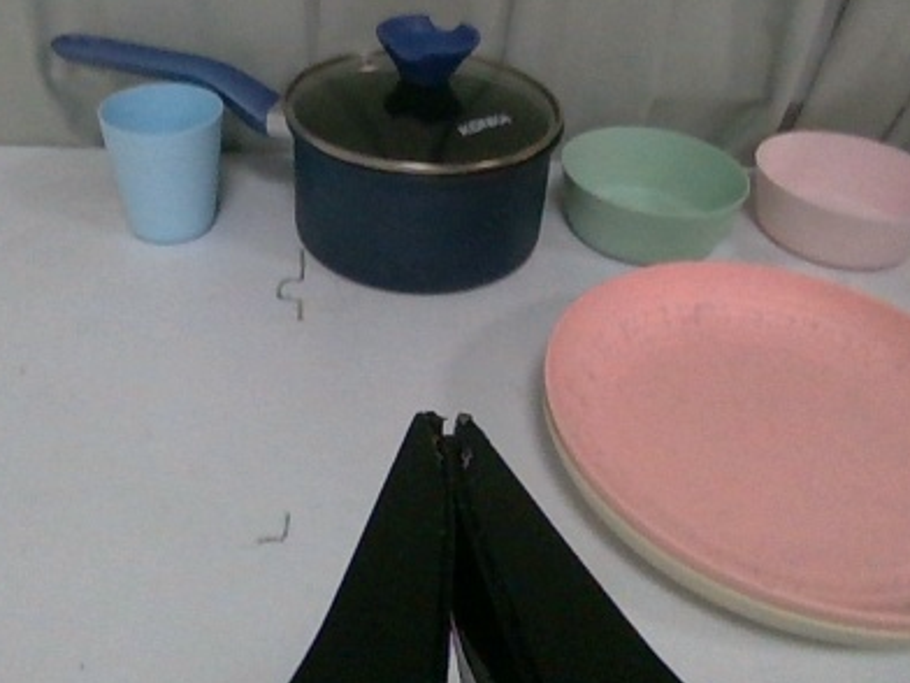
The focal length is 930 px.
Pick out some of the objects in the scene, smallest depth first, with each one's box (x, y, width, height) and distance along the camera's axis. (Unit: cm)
1. light blue cup: [98, 84, 125, 160], 54.6 cm
2. dark blue saucepan: [51, 14, 511, 279], 54.9 cm
3. green bowl: [562, 128, 188, 137], 64.7 cm

